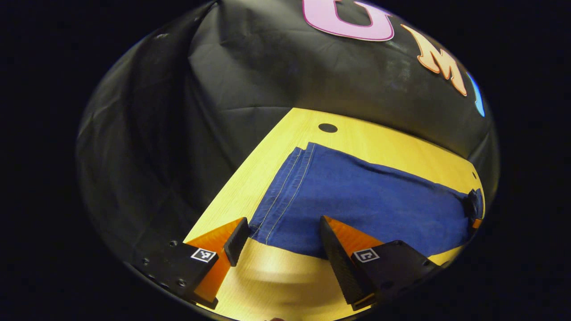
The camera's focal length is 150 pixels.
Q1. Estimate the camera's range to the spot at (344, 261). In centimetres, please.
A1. 6.5 cm

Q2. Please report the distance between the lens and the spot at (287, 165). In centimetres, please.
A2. 24.3 cm

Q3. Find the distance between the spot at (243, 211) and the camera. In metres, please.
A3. 0.175 m

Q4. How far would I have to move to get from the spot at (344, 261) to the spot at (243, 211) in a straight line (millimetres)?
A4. 144 mm

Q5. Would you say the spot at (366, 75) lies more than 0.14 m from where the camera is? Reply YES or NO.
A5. YES

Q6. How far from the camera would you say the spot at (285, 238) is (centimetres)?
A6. 14.3 cm

